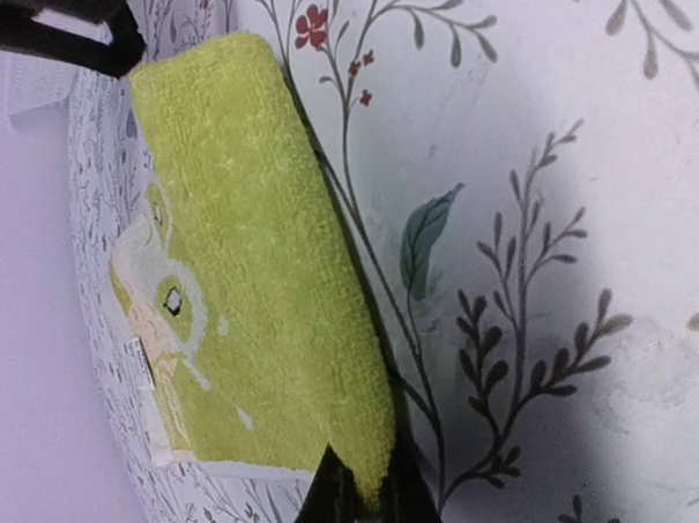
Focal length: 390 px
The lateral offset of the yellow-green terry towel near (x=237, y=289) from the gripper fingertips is 0.031 metres to the left.
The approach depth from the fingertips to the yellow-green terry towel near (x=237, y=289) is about 0.013 metres.
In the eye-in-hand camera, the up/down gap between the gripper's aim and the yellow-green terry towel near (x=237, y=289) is 0.041 metres up.
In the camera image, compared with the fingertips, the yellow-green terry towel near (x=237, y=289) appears higher.
